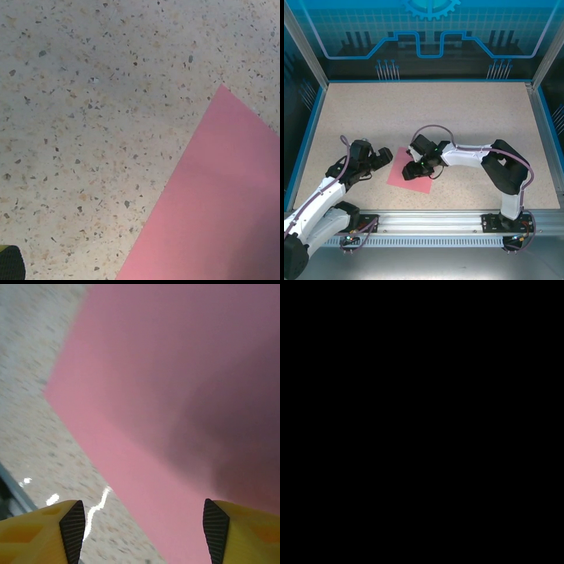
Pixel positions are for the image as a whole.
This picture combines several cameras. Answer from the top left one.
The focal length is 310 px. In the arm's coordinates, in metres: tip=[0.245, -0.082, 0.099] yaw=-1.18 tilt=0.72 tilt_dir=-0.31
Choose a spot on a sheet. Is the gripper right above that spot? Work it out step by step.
Sheet: at (243, 228)
Going straight down, the gripper lands at: (90, 217)
Gap right in the picture ~ 0.113 m
Gap up in the picture ~ -0.016 m
Picture right, in the arm's axes = (cos(yaw), sin(yaw)) = (cos(-1.18), sin(-1.18)) = (0.381, -0.925)
Picture up, in the arm's axes = (-sin(yaw), cos(yaw)) = (0.925, 0.381)
Move = gap right * picture right + gap up * picture up = 0.113 * (0.381, -0.925) + (-0.016) * (0.925, 0.381) = (0.028, -0.111) m
Goal = tip + move = (0.245, -0.082) + (0.028, -0.111) = (0.273, -0.193) m
Length of the move = sqrt(0.028**2 + (-0.111)**2) = 0.114 m
Lined up (within 0.02 m)? 0.114 >= 0.02, so no
